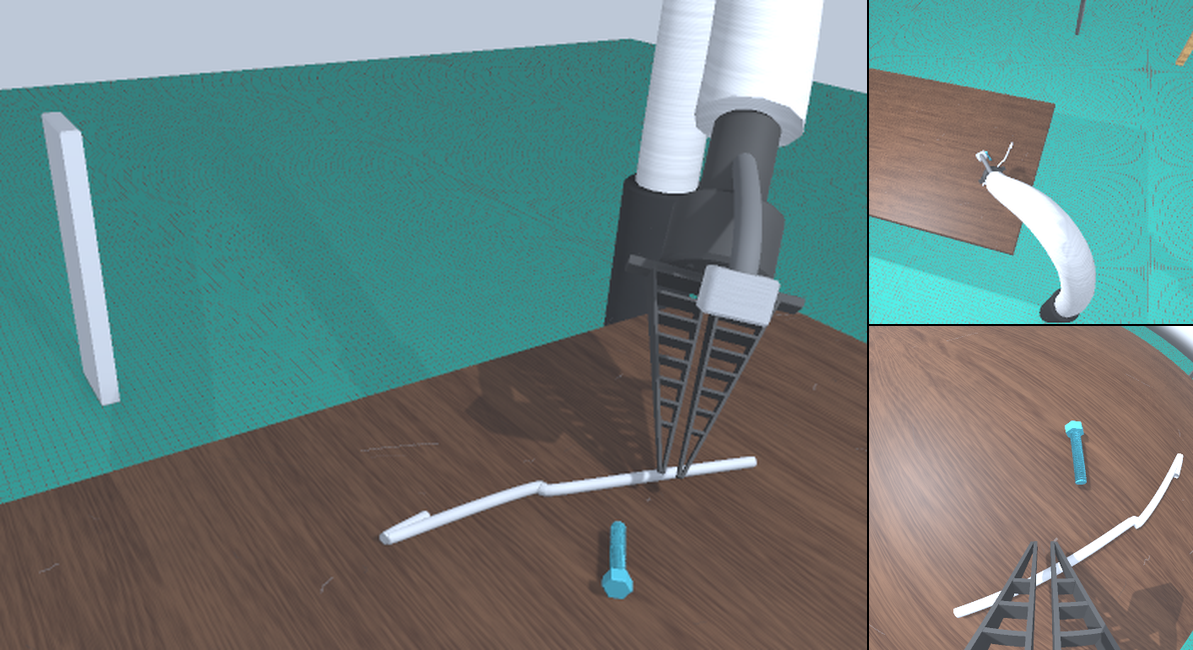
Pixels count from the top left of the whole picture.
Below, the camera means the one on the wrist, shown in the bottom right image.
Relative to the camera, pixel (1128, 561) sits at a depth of 11 cm.
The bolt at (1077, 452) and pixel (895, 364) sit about 27 cm from each other.
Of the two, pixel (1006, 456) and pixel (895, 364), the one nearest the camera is pixel (1006, 456).
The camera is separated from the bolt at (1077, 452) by 12 cm.
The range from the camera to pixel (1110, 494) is 12 cm.
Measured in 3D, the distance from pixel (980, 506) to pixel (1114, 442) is 12 cm.
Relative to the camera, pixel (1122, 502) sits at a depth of 12 cm.
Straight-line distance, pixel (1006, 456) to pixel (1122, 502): 9 cm.
